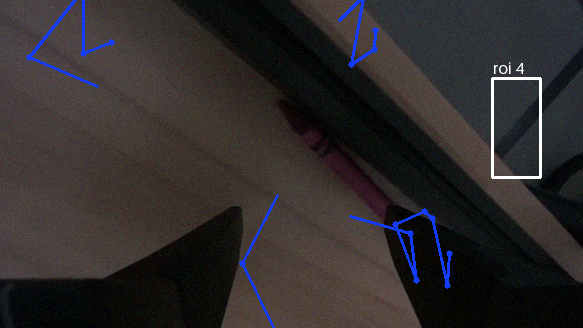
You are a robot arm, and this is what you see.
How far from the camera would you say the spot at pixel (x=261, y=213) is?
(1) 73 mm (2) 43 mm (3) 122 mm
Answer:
(3) 122 mm
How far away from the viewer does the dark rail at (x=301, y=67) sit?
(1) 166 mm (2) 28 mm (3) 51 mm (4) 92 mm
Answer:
(4) 92 mm
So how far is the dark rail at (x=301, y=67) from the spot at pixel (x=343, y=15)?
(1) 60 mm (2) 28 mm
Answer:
(2) 28 mm
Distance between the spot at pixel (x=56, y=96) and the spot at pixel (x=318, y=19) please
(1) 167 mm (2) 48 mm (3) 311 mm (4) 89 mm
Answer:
(4) 89 mm
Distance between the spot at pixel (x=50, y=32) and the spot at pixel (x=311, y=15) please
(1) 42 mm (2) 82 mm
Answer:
(2) 82 mm
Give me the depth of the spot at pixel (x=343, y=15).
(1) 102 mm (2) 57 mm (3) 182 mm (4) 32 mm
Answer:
(1) 102 mm
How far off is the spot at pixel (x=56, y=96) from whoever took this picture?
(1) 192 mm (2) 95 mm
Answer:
(2) 95 mm
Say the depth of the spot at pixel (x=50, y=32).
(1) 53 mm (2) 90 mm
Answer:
(2) 90 mm
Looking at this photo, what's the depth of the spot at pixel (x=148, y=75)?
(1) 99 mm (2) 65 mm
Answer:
(1) 99 mm
